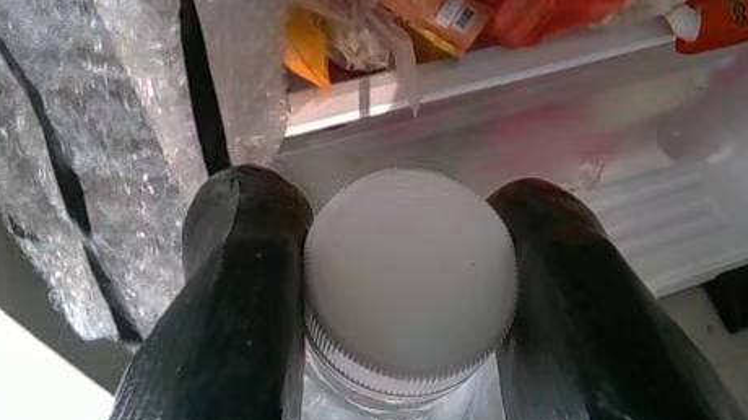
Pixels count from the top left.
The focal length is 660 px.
- How wide does the white ribbed lid measure?
- roughly 1.0 inches
